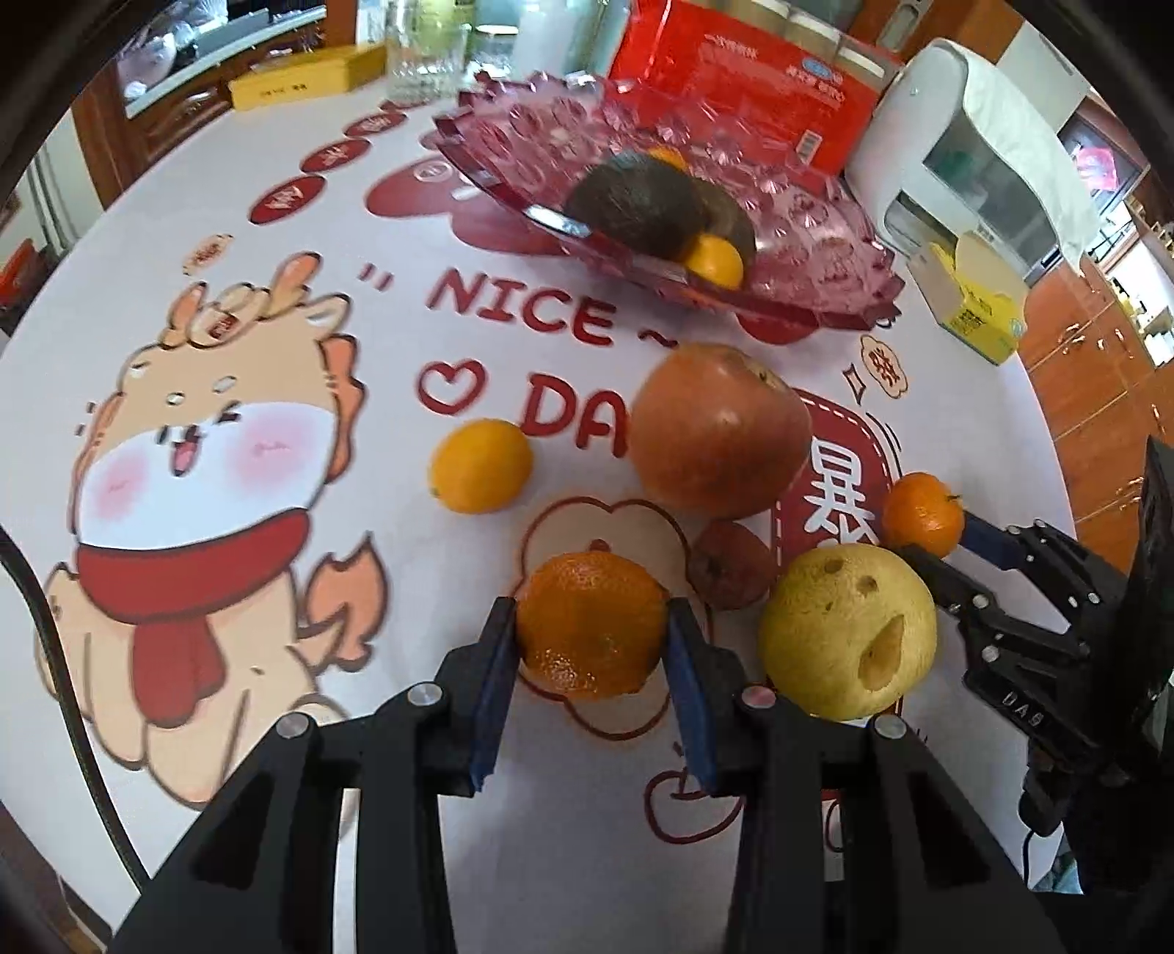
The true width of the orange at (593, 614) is 36 mm.
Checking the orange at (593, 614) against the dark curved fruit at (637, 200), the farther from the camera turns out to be the dark curved fruit.
